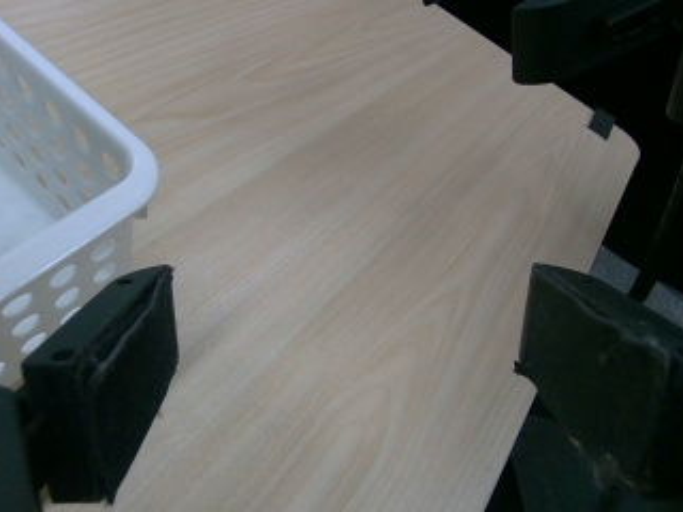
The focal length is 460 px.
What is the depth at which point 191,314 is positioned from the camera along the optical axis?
203mm

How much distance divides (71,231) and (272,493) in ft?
0.40

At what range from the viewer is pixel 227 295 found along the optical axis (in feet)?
0.70

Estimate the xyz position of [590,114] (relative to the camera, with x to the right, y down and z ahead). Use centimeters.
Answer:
(23.4, -13.4, 44.9)

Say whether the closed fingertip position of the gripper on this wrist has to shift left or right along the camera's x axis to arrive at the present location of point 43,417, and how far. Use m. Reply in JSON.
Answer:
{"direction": "left", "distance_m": 0.043}

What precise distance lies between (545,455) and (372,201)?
21.1 cm

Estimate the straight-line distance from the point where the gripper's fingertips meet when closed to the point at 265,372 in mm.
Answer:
103

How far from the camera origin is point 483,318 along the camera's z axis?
0.26m

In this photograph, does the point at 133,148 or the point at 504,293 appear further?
the point at 504,293

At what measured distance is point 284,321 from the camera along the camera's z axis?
8.57 inches

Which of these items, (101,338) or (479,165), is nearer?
(101,338)

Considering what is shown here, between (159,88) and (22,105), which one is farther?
(159,88)

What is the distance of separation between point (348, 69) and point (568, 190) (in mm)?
191

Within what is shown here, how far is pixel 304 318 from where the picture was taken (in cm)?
22.1

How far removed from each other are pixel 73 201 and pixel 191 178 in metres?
0.07

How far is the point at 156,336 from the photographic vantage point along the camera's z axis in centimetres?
8.3

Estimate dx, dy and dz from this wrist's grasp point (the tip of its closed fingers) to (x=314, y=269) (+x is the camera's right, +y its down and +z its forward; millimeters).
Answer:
(-17, 0, 126)

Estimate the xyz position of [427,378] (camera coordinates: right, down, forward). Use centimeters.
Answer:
(4.1, 5.9, 22.7)

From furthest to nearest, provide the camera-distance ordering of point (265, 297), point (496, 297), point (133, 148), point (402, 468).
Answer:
point (496, 297) → point (265, 297) → point (402, 468) → point (133, 148)

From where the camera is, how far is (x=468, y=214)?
1.005 ft

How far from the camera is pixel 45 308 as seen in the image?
14.4cm

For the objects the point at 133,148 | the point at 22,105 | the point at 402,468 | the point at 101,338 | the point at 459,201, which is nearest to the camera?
the point at 101,338

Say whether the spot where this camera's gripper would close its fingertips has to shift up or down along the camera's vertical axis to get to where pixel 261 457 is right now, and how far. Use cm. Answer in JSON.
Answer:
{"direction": "down", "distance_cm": 7.2}

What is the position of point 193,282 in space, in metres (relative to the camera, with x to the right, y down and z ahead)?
(-0.069, 0.012, 0.212)

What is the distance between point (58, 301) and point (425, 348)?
0.17m

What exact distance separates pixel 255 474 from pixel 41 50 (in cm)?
26.5

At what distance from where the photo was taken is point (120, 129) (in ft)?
0.46
